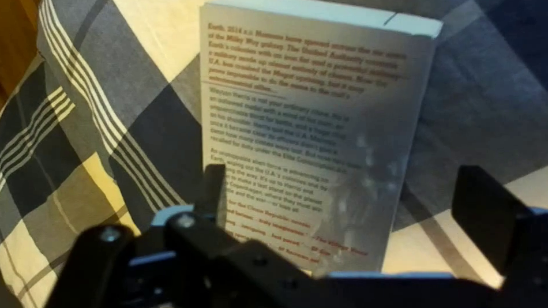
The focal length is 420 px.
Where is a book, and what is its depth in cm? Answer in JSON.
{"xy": [315, 64], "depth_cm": 19.0}
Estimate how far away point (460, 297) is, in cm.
9.0
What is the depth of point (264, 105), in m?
0.209
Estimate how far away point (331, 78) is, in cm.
19.0
